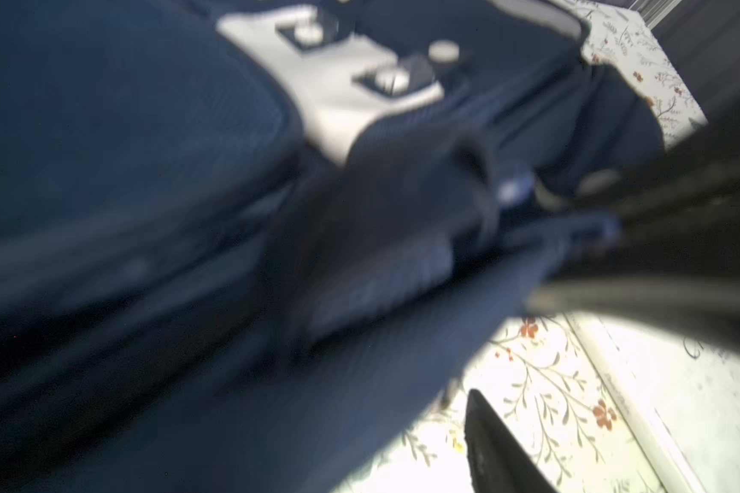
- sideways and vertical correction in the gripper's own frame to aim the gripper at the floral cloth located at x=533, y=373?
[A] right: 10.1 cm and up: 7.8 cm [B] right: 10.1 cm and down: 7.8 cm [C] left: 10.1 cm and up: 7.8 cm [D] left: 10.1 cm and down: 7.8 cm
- [B]
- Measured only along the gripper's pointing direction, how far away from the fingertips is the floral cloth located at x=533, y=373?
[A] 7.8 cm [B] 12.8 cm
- [A]
